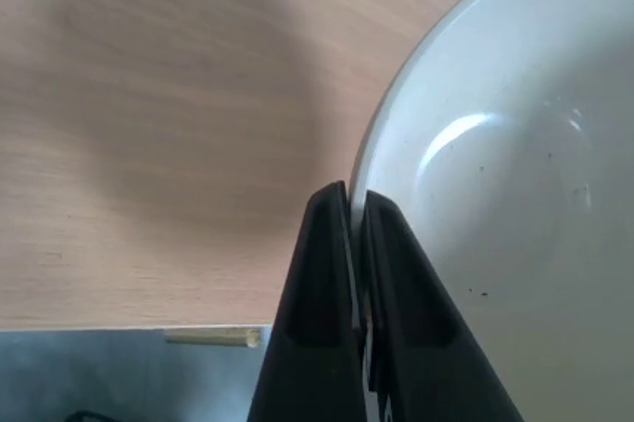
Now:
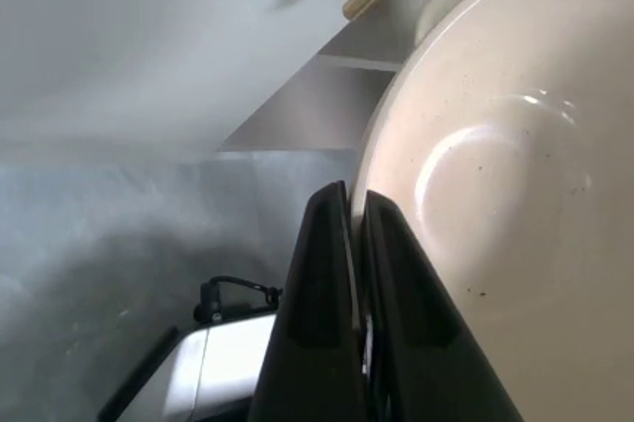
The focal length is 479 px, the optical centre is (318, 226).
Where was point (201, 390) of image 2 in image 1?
out of view
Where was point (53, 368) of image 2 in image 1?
out of view
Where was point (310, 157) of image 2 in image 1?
hidden
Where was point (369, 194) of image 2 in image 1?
on the gripper
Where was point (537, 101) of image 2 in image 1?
moved
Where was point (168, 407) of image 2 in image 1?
out of view
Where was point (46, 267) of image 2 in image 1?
out of view
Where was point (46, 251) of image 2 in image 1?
out of view
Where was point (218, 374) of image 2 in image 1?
out of view
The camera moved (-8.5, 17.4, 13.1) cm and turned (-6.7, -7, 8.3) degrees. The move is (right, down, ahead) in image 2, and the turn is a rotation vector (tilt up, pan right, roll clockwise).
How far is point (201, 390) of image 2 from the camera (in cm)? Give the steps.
Match in image 1: out of view, so can't triangulate
Estimated depth ≈ 50.8 cm
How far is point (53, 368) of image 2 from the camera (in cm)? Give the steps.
Match in image 1: out of view, so can't triangulate
Estimated depth ≈ 64.1 cm
